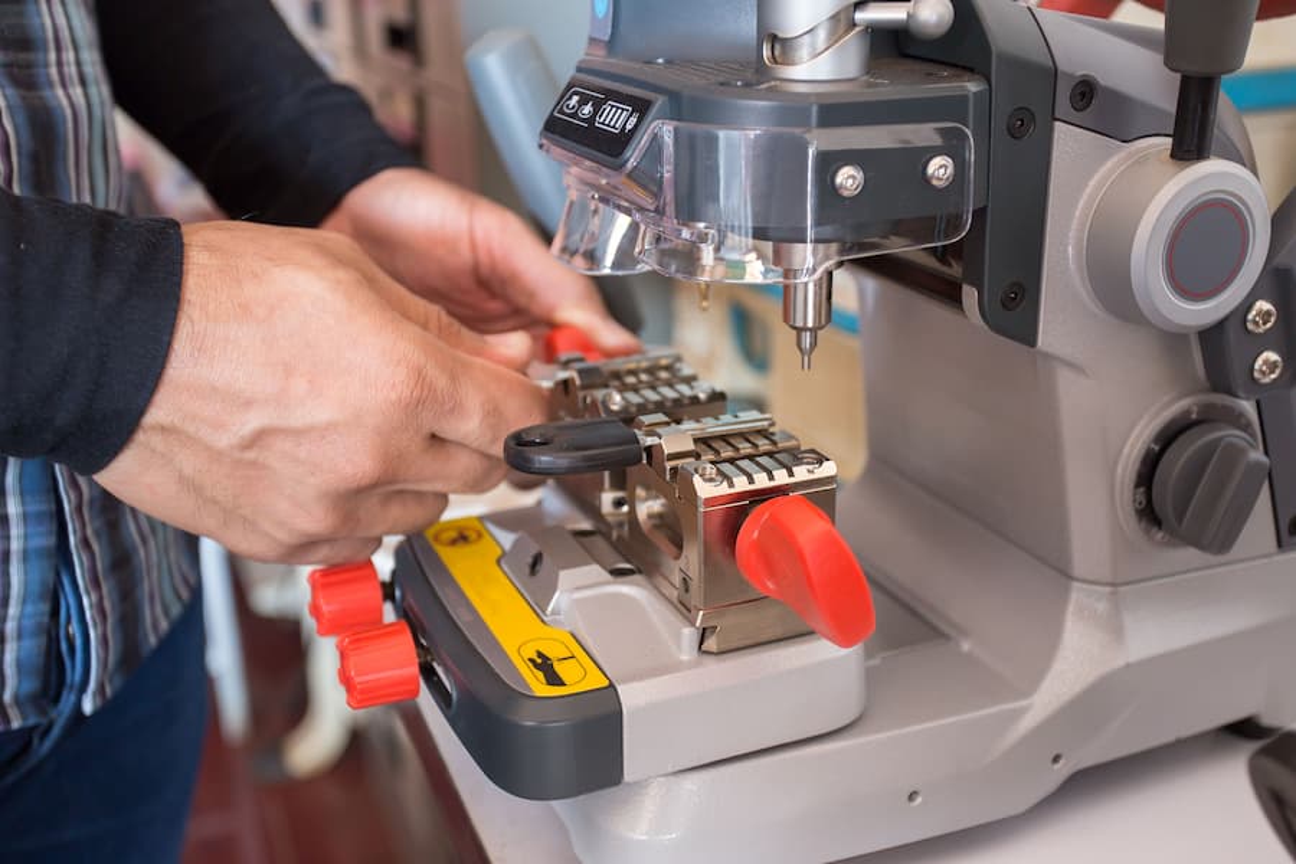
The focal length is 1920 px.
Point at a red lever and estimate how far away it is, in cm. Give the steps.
Location: (807, 568)
Edges: (755, 509), (867, 637)
Size in pixels = √((867 - 755)² + (637 - 509)²) = 170 px
Physical size ≈ 4.5 cm
Distance = focal length · physical size / size in pixels = 1920 · 4.5 / 170 = 50.8 cm
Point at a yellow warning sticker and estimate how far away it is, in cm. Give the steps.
Location: (513, 612)
Edges: (439, 523), (578, 691)
Size in pixels = √((578 - 439)² + (691 - 523)²) = 218 px
Physical size ≈ 6.4 cm
Distance = focal length · physical size / size in pixels = 1920 · 6.4 / 218 = 56.4 cm
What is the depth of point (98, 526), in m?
0.628
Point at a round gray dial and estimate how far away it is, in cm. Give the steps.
Location: (1208, 486)
Edges: (1188, 545), (1230, 425)
Size in pixels = √((1230 - 1188)² + (545 - 425)²) = 127 px
Physical size ≈ 3.7 cm
Distance = focal length · physical size / size in pixels = 1920 · 3.7 / 127 = 55.9 cm
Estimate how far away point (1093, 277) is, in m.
0.539
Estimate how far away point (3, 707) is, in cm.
60.5
